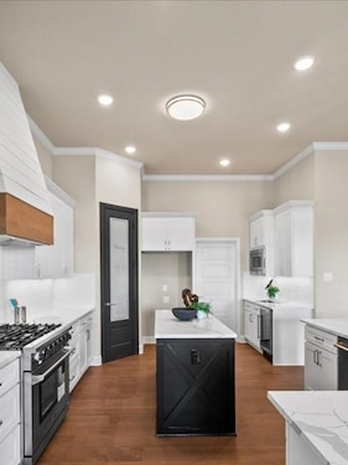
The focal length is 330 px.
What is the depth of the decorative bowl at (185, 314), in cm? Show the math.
Endpoints: (171, 312), (197, 312)
Physical span ≈ 27.1 cm
Span in pixels = 197 − 171 = 26 px
Depth = focal length × physical span ÷ span in pixels = 330 × 27.1 ÷ 26 = 344.0 cm
